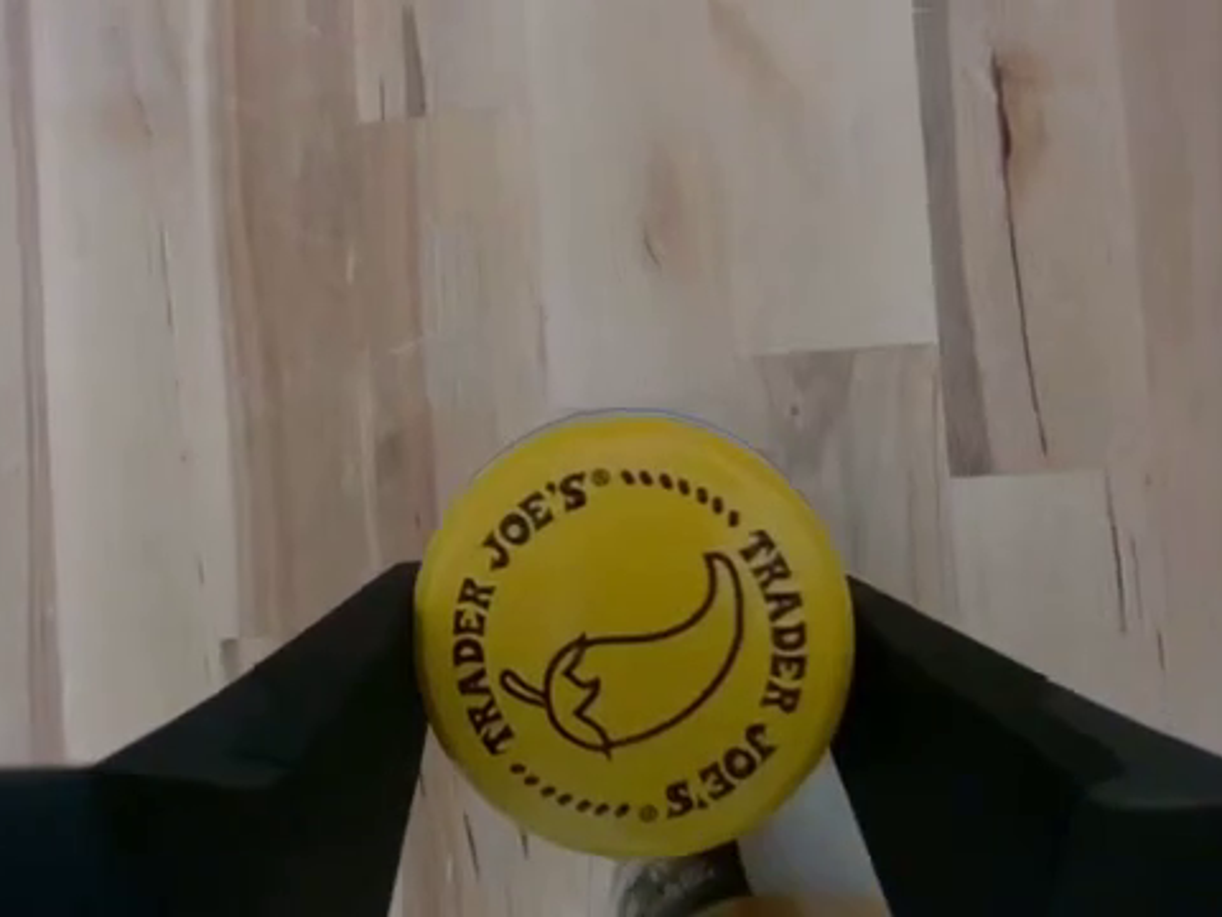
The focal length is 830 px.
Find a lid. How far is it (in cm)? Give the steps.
Location: (632, 597)
Edge pixels: (633, 416), (633, 854)
Size in pixels = 854 − 416 = 438 px
Actual size ≈ 4.7 cm
Depth = focal length × actual size ÷ size in pixels = 830 × 4.7 ÷ 438 = 8.9 cm
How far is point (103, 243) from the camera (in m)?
0.213
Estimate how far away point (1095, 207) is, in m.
0.184
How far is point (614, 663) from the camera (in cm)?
8.8
